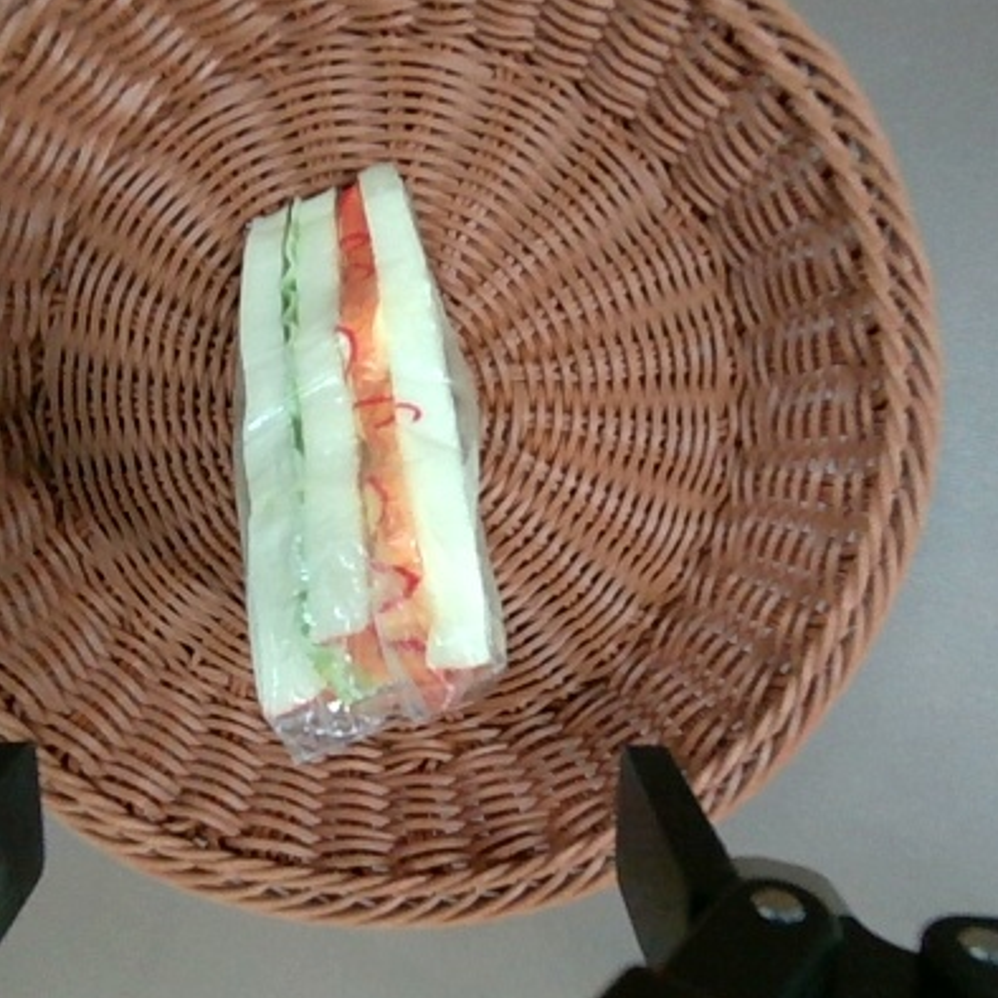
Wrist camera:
> What side-to-side motion aligns the claw with the whole basket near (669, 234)? No need to be exact.
The left/right gap between the gripper fingers and the whole basket measures 90 millimetres right.
> In the wrist cam, what up/down offset separates the end effector's pointing axis from the whole basket? No need to be exact.
In the end effector's frame, the whole basket's up/down displacement from the approach line is 92 millimetres up.
> How far is the whole basket beyond where the jaws currently end, along the gripper axis? No need to be exact.
Depth-wise, along the approach, the whole basket lies in front of the fingers by 142 millimetres.
